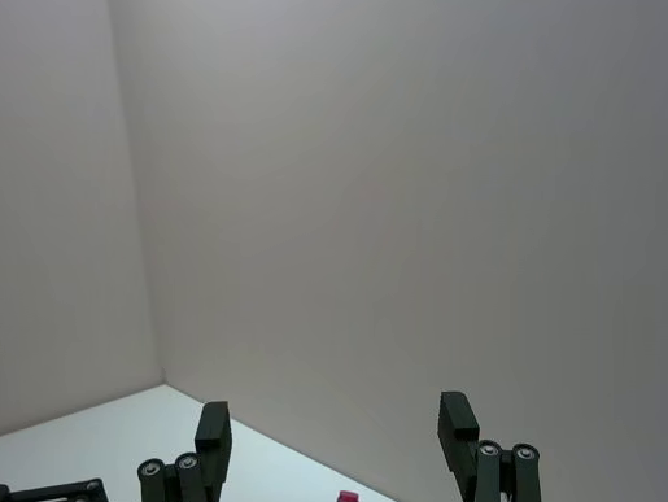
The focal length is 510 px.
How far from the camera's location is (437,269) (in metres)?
0.48

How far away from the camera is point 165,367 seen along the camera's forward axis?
990 mm

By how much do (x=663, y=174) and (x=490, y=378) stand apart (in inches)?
8.50

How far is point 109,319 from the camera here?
36.35 inches

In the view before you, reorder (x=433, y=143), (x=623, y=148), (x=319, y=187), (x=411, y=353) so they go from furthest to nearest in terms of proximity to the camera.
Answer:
(x=319, y=187) → (x=411, y=353) → (x=433, y=143) → (x=623, y=148)

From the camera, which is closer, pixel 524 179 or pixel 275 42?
pixel 524 179

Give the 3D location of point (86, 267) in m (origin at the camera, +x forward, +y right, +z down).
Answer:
(0.894, -0.440, 0.030)

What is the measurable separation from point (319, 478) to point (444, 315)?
0.949 ft

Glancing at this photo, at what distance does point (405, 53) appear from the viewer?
18.20 inches

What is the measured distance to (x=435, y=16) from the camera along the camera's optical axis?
1.423ft

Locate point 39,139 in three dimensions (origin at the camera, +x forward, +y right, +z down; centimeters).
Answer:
(83.8, -49.0, -18.6)

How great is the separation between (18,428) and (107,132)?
0.53 meters

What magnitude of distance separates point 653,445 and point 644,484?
33 mm

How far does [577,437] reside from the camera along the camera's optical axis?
1.323ft

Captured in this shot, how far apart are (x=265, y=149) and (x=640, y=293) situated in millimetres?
437

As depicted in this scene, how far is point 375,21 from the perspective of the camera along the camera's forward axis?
480 mm

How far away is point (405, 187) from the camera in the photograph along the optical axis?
489 mm

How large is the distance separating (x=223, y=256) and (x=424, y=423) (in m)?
0.38

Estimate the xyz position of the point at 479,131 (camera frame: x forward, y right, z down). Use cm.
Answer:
(42.3, 11.9, -9.8)

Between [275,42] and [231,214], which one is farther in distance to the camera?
[231,214]

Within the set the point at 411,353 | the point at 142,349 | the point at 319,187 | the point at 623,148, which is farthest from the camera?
the point at 142,349

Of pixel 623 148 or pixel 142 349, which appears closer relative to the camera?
pixel 623 148

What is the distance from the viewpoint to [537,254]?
1.324 feet
